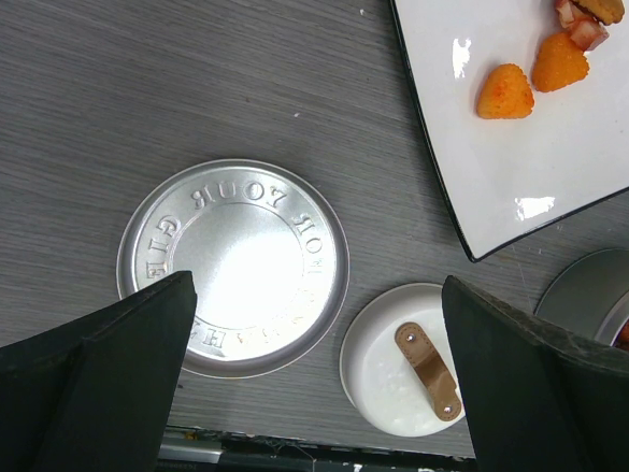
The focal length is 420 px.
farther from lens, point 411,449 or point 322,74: Point 411,449
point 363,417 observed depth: 28.5 centimeters
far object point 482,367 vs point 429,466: Point 429,466
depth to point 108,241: 25.0 centimeters
